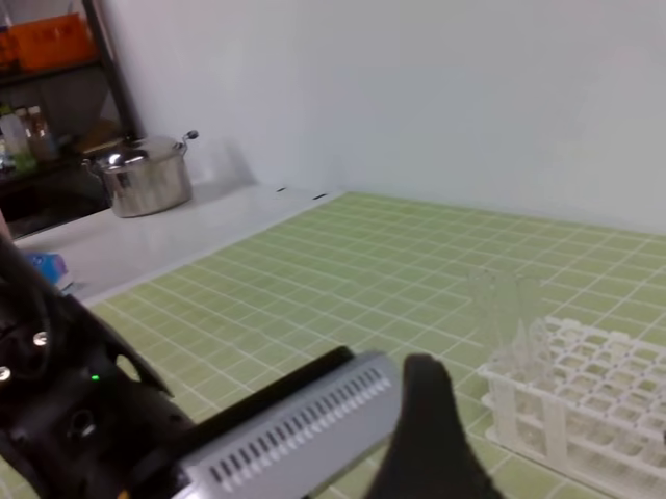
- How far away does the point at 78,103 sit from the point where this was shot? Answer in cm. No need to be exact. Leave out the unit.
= 213
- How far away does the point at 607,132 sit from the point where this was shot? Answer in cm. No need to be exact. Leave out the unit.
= 83
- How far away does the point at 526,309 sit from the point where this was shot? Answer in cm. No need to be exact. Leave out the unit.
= 46
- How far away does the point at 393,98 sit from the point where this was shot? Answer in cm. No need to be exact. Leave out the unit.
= 109
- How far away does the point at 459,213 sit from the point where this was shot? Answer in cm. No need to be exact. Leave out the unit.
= 104
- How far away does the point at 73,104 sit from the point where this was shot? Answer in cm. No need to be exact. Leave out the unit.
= 212
